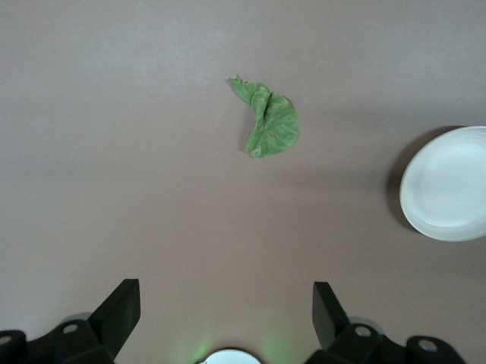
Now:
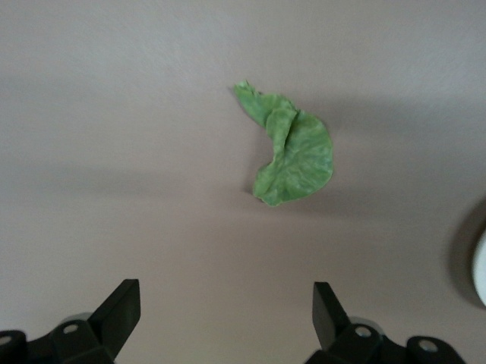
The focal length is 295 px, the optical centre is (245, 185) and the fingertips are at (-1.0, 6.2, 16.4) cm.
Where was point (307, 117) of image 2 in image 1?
[277, 96]
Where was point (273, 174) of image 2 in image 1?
[257, 135]
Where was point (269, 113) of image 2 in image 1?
[253, 95]
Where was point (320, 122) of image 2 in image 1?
[286, 99]
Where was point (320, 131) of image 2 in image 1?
[286, 105]
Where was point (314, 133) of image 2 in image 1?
[282, 107]
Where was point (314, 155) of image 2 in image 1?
[285, 122]
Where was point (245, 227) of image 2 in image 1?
[241, 176]
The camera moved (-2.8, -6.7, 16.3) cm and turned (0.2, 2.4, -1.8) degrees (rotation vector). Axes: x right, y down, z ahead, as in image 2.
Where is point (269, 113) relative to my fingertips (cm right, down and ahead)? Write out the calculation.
Match in image 1: (253, 95)
Lens distortion: small
Without the rotation = (253, 95) rotated by (-0.2, -2.4, 1.8) degrees = (243, 96)
Disparity in x = 243 − 269 = -26 px
Pixels from centre = 243 − 245 = -2 px
Depth = (focal length × move right − pixels from centre × move ahead) ÷ disparity = (295 × (-2.8) − (-2) × 16.3) ÷ (-26) = (-826 − (-32.6)) ÷ (-26) = -793.4 ÷ (-26) = 30.5 cm
Right of the camera = (x − centre x) × depth ÷ focal length = (269 − 245) × 30.5 ÷ 295 = 2.5 cm
Down from the camera = (y − centre y) × depth ÷ focal length = (113 − 185) × 30.5 ÷ 295 = -7.4 cm
From the fingertips = (right, down, depth) − fingertips = (2.5, -7.4, 30.5) − (-1.0, 6.2, 16.4) = (3.5, -13.6, 14.1) cm
Between the fingers? no
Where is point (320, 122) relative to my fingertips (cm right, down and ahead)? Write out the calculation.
Match in image 1: (286, 99)
Lens distortion: small
Without the rotation = (286, 99) rotated by (-0.2, -2.4, 1.8) degrees = (276, 102)
Disparity in x = 276 − 320 = -44 px
Pixels from centre = 276 − 245 = 31 px
Depth = (focal length × move right − pixels from centre × move ahead) ÷ disparity = (295 × (-2.8) − 31 × 16.3) ÷ (-44) = (-826 − 505.3) ÷ (-44) = -1331.3 ÷ (-44) = 30.3 cm
Right of the camera = (x − centre x) × depth ÷ focal length = (320 − 245) × 30.3 ÷ 295 = 7.7 cm
Down from the camera = (y − centre y) × depth ÷ focal length = (122 − 185) × 30.3 ÷ 295 = -6.5 cm
From the fingertips = (right, down, depth) − fingertips = (7.7, -6.5, 30.3) − (-1.0, 6.2, 16.4) = (8.7, -12.7, 13.9) cm
Between the fingers? no
